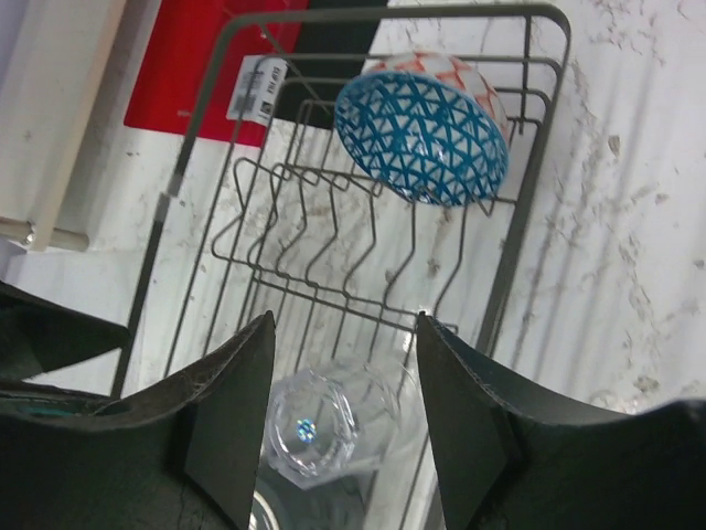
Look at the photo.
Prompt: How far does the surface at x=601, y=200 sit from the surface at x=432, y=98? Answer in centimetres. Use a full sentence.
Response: The 3D distance between the surface at x=432, y=98 and the surface at x=601, y=200 comes to 13.7 centimetres.

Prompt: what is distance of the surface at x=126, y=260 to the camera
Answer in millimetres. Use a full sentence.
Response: The z-distance from the camera to the surface at x=126, y=260 is 515 millimetres.

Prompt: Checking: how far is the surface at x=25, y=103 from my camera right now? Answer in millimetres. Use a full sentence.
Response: The range from the camera to the surface at x=25, y=103 is 550 millimetres.

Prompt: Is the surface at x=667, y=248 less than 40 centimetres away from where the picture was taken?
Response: yes

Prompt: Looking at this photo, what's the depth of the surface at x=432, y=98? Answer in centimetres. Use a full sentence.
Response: Along the camera's viewing axis, the surface at x=432, y=98 is 30.1 centimetres out.

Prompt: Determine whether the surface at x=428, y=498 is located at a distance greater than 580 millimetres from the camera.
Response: no

